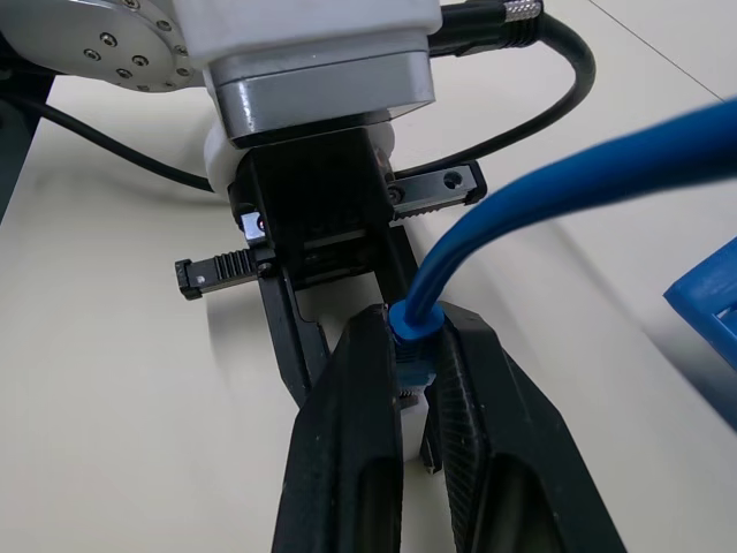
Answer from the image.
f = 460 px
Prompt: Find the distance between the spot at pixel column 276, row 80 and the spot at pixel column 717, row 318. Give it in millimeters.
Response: roughly 157 mm

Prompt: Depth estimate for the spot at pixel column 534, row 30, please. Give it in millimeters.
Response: roughly 107 mm

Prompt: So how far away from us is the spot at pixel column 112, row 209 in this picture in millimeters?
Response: roughly 211 mm

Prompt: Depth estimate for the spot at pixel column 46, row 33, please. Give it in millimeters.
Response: roughly 157 mm

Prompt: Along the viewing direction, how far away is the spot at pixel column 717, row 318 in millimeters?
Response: roughly 148 mm

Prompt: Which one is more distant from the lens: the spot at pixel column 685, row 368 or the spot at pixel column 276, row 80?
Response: the spot at pixel column 685, row 368

